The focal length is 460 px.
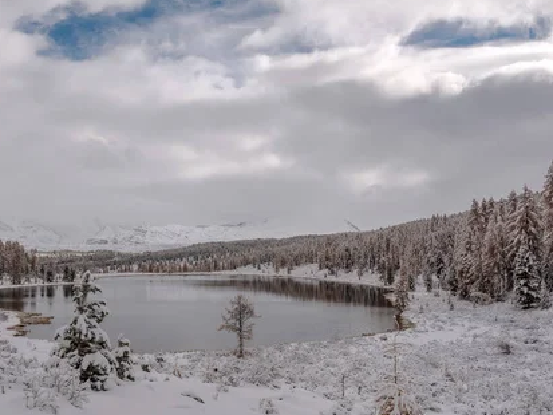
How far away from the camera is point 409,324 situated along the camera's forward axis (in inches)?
1925

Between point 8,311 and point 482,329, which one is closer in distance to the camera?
point 482,329

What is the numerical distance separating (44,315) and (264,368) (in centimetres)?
5075

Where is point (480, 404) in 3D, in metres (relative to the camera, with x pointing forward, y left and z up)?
(16.86, -7.54, -7.33)

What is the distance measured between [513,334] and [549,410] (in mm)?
19044

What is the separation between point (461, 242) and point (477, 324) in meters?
24.9

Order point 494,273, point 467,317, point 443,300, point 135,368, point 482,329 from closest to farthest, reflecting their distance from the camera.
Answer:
point 135,368 < point 482,329 < point 467,317 < point 494,273 < point 443,300

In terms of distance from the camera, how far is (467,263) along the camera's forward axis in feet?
201

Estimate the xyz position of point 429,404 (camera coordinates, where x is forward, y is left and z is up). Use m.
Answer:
(16.92, -5.69, -7.38)

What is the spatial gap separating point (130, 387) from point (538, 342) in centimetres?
2714

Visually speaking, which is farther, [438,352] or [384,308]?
[384,308]

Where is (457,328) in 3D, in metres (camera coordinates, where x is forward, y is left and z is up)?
(40.71, -16.08, -10.82)

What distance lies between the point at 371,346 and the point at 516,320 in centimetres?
1448

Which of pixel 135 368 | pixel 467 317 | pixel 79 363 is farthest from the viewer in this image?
pixel 467 317

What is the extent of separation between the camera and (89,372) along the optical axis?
11.6 metres

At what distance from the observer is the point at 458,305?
58.6m

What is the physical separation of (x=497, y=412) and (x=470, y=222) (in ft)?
175

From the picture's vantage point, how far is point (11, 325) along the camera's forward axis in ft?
151

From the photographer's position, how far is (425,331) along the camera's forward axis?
134ft

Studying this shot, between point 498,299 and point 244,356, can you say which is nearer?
point 244,356

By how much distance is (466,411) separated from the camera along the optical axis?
16.0 meters

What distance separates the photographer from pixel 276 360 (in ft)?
94.2

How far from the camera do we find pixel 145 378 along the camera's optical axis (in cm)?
1357
